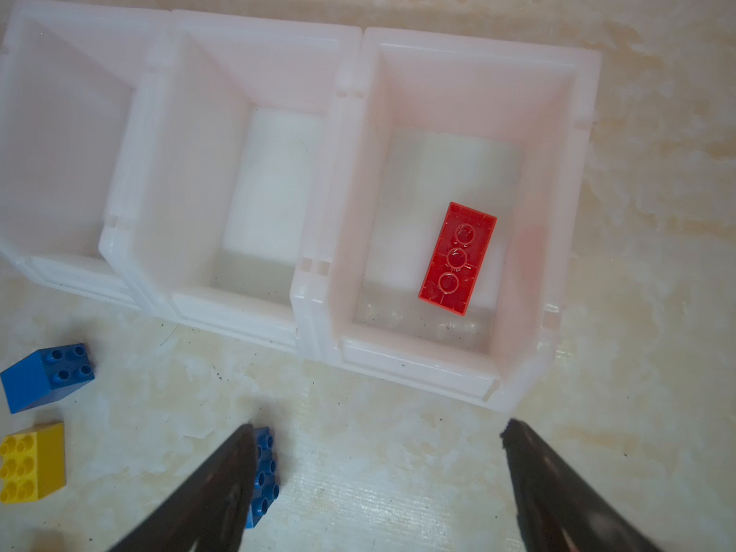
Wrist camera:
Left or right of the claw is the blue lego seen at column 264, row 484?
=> left
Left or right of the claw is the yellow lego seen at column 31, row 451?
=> left
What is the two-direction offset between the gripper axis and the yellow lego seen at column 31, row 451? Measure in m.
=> 0.271 m to the left and 0.144 m down
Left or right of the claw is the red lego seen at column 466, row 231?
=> right
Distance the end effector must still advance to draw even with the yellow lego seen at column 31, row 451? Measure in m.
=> 0.096 m
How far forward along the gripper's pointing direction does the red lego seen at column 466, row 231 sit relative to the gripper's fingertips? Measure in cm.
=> 12.8 cm
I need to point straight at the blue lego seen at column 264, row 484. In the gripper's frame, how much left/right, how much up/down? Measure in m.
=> 0.080 m to the left and 0.141 m down
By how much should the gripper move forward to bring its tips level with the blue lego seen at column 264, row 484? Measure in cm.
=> 6.9 cm
